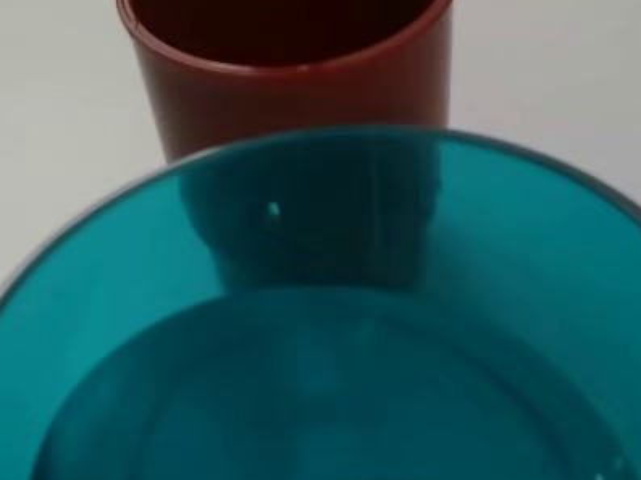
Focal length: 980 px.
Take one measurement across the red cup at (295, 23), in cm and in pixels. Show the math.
Actual size ~ 7.4 cm
Edge pixels: (134, 43), (451, 4)
Apparent size = sqrt((451 - 134)**2 + (43 - 4)**2) = 319 px
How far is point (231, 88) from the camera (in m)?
0.219
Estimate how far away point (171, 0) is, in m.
0.264
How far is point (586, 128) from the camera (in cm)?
33.1
